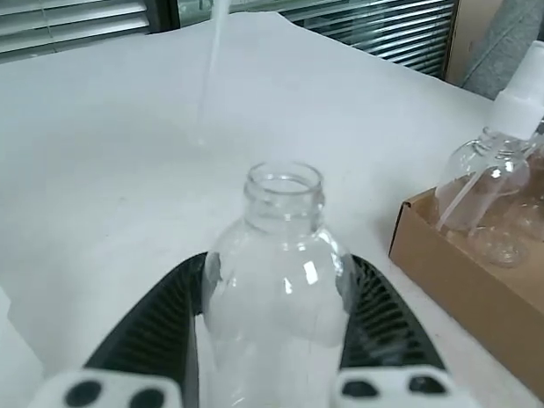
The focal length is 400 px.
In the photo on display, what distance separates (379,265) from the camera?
0.27 m

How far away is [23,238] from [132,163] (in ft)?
0.36

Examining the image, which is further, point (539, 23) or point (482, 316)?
point (539, 23)

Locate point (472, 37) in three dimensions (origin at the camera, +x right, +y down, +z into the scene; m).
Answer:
(0.474, -0.394, 0.929)

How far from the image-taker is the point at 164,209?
31.2 centimetres

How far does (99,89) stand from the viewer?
0.48 m

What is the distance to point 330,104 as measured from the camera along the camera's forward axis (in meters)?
0.47

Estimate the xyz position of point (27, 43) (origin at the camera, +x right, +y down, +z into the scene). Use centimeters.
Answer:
(-36.6, -24.0, 60.0)

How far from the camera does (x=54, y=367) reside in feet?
0.68

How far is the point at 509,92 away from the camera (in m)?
0.18

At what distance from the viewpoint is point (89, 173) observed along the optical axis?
1.136 feet

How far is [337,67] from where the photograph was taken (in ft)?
1.84

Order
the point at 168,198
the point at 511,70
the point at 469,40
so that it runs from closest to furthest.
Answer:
the point at 168,198
the point at 511,70
the point at 469,40

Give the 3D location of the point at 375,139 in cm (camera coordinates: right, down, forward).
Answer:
(10.6, -6.6, 40.2)

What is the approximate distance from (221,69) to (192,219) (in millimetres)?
310

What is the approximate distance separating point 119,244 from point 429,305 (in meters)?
0.21

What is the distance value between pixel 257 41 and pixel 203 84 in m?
0.19

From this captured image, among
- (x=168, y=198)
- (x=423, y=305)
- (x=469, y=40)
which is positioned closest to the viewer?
(x=423, y=305)

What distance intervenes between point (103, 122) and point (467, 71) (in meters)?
0.42

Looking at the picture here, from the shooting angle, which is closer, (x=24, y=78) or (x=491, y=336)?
(x=491, y=336)

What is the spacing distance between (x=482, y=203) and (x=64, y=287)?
24.8cm

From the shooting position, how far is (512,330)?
0.647ft

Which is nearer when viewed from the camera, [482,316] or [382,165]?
[482,316]
